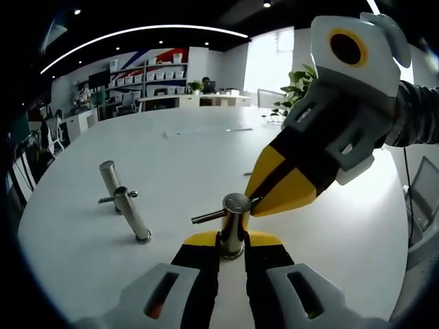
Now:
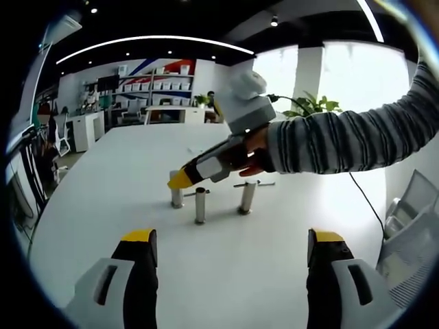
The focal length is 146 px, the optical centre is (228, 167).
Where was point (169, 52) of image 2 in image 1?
[160, 42]
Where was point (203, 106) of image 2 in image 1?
[198, 92]
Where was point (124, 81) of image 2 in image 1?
[116, 76]
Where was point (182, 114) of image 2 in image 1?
[177, 101]
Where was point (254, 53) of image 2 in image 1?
[248, 37]
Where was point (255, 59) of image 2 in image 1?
[250, 43]
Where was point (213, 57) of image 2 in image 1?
[206, 43]
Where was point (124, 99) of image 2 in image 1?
[118, 93]
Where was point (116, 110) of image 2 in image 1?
[110, 105]
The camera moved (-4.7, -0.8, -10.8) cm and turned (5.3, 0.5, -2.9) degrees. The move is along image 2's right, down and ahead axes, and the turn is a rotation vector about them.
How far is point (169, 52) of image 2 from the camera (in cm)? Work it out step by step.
Same point in image 1: (160, 42)
Lens distortion: too large to triangulate
Estimated depth ≈ 362.4 cm
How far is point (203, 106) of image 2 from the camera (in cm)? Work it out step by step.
Same point in image 1: (198, 92)
Lens distortion: too large to triangulate
Estimated depth ≈ 315.5 cm
